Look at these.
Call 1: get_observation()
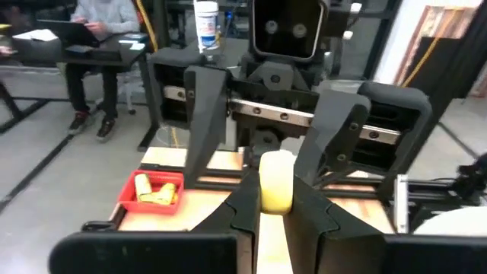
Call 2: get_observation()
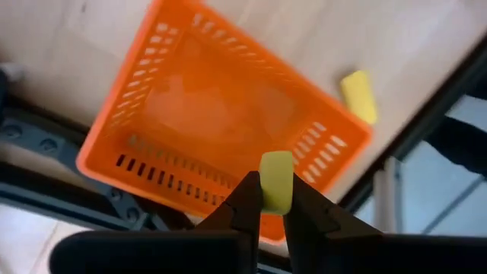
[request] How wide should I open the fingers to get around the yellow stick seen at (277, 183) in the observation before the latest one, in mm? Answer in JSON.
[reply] {"answer_mm": 12}
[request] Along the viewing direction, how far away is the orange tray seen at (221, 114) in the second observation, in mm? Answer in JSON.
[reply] {"answer_mm": 204}
